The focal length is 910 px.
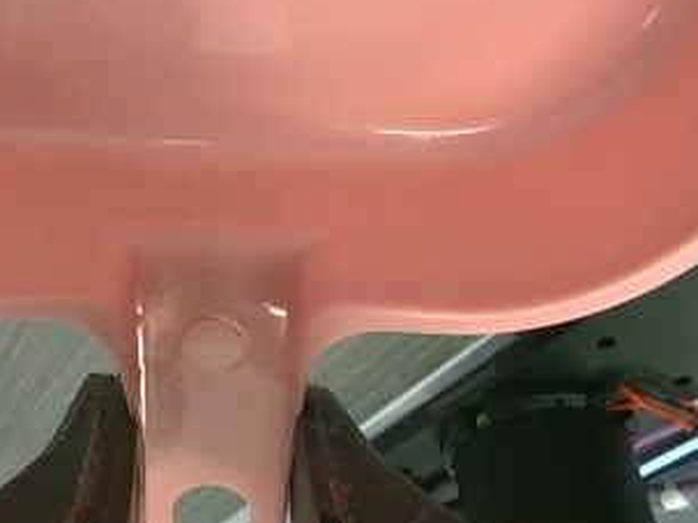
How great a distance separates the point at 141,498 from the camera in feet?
0.45

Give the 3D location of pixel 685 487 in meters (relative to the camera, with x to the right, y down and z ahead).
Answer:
(0.139, 0.094, 0.391)

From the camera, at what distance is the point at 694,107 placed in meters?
0.12

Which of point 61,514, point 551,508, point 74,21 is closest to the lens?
point 61,514

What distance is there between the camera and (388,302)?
4.64 inches

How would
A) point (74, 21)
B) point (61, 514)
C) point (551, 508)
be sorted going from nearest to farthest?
point (61, 514) < point (74, 21) < point (551, 508)

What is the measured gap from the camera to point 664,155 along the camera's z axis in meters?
0.12

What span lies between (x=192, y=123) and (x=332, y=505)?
2.43 inches

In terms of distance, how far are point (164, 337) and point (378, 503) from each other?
0.139ft

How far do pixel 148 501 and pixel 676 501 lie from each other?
0.32 m

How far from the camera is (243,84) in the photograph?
0.13 m

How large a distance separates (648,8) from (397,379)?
0.22m

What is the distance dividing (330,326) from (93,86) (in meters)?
0.05

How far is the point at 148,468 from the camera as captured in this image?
13.3 centimetres

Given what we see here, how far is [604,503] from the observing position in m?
0.30

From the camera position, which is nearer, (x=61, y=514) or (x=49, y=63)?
(x=61, y=514)

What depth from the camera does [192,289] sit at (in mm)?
120

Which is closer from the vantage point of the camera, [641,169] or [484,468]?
[641,169]

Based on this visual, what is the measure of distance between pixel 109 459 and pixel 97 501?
13 millimetres

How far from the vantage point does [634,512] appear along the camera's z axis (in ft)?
0.98

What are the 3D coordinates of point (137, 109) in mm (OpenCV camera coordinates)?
(-31, -22, 128)

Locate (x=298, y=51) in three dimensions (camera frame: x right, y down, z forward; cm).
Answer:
(-0.7, -2.9, 12.5)
